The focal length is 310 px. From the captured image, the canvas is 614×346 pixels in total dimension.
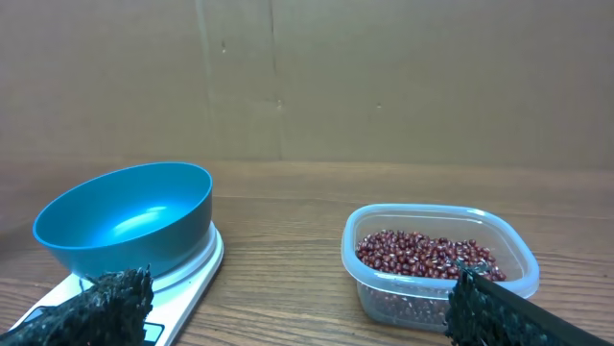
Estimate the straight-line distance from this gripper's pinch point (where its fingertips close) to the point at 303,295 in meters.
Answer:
0.25

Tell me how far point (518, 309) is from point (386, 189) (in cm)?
46.3

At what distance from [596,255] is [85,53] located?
0.91 metres

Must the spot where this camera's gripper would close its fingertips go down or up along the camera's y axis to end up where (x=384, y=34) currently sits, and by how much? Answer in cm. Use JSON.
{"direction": "up", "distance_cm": 26.8}

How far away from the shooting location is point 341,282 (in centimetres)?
34.2

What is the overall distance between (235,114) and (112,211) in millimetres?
321

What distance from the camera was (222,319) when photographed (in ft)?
1.00

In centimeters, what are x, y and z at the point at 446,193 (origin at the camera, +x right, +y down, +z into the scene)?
(22.9, 3.6, 50.1)

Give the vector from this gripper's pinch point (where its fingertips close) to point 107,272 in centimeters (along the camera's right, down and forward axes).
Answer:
(-17.3, 5.4, 17.6)

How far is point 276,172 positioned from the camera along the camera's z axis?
60.4cm

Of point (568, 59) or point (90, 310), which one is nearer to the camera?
point (90, 310)

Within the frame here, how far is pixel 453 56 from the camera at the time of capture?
52.3cm

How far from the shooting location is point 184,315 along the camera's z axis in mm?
293

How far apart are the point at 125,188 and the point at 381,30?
46.2cm

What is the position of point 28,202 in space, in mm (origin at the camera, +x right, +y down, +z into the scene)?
(-485, 54, 541)

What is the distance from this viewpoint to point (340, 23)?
0.53 meters

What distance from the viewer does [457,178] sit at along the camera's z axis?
0.55m

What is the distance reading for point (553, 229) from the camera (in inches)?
15.98

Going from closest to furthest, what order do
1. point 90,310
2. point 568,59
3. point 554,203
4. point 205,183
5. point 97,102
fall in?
point 90,310
point 205,183
point 554,203
point 568,59
point 97,102

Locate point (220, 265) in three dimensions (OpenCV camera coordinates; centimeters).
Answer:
(-10.2, 11.4, 37.5)

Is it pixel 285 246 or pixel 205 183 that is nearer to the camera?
pixel 205 183

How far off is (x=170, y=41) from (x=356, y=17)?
1.169 ft

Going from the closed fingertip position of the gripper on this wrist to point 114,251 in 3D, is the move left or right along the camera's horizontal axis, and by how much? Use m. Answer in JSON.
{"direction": "left", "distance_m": 0.159}

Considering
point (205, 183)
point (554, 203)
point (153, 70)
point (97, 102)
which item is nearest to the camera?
point (205, 183)

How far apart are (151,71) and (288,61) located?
289 mm

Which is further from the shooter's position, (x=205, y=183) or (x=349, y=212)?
(x=349, y=212)

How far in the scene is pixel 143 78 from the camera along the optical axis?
641mm
